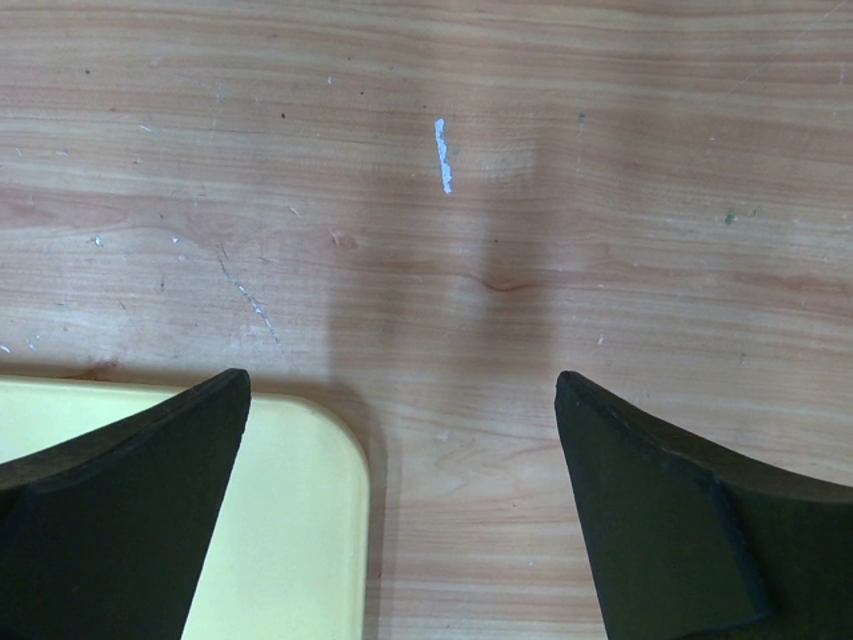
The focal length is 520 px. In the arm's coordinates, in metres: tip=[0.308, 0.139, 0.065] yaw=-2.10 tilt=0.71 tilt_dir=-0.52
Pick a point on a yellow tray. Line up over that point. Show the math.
Yellow tray: at (283, 574)
Spot straight below the gripper: (406, 346)
Offset right in the picture ≈ -0.051 m
Offset up in the picture ≈ -0.097 m
Picture right, in the arm's axes = (cos(yaw), sin(yaw)) = (cos(-2.10), sin(-2.10)) = (-0.505, -0.863)
Picture up, in the arm's axes = (-sin(yaw), cos(yaw)) = (0.863, -0.505)
Move = offset right × picture right + offset up × picture up = -0.051 × (-0.505, -0.863) + (-0.097) × (0.863, -0.505) = (-0.058, 0.093) m
Goal = tip + move = (0.308, 0.139) + (-0.058, 0.093) = (0.250, 0.232) m
Length of the move = √((-0.058)² + 0.093²) = 0.110 m
Lined up before moving (within 0.02 m)? 0.110 ≥ 0.02, so no
